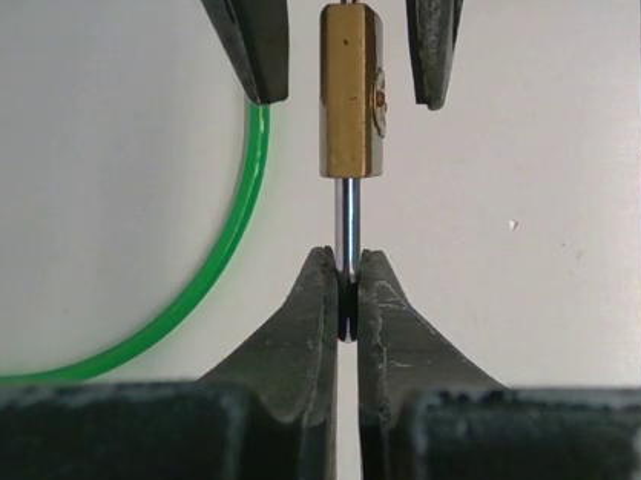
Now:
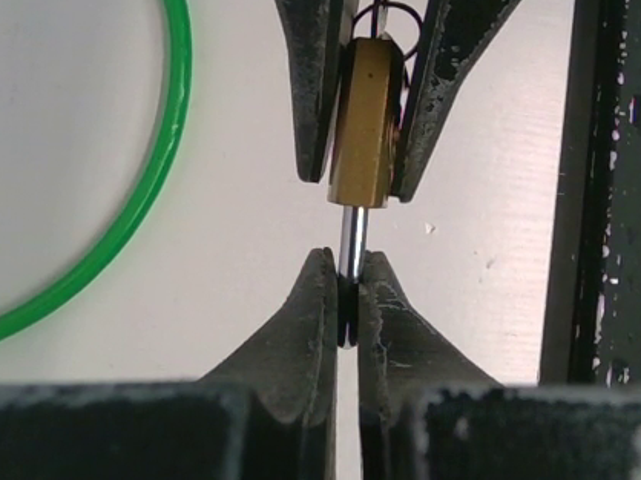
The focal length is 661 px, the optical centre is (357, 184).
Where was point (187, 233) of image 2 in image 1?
[280, 251]
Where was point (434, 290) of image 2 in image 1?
[524, 286]
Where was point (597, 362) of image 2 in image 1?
out of view
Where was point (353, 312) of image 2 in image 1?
on the gripper
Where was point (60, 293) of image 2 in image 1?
[173, 315]
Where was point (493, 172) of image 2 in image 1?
[572, 161]
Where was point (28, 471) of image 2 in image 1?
on the gripper
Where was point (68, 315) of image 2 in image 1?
[182, 335]
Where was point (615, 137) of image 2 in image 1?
out of view
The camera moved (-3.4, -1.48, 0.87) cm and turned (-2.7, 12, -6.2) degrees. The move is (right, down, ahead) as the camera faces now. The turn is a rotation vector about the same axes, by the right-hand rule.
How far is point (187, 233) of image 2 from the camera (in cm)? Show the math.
In image 1: (280, 251)
Lens distortion: small
Without the rotation = (280, 251) rotated by (2.7, -12, 6.2) degrees = (129, 205)
Parallax in x = 129 - 187 = -58 px
Pixels from centre = 129 - 357 = -228 px
Depth = (focal length × move right - pixels from centre × move ahead) / parallax = (661 × (-3.4) - (-228) × 0.87) / (-58) = (-2247.4 - (-198.36)) / (-58) = -2049.04 / (-58) = 35.3 cm
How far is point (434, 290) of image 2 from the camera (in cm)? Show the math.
In image 1: (524, 286)
Lens distortion: small
Without the rotation = (524, 286) rotated by (2.7, -12, 6.2) degrees = (372, 261)
Parallax in x = 372 - 434 = -62 px
Pixels from centre = 372 - 357 = 15 px
Depth = (focal length × move right - pixels from centre × move ahead) / parallax = (661 × (-3.4) - 15 × 0.87) / (-62) = (-2247.4 - 13.05) / (-62) = -2260.45 / (-62) = 36.5 cm
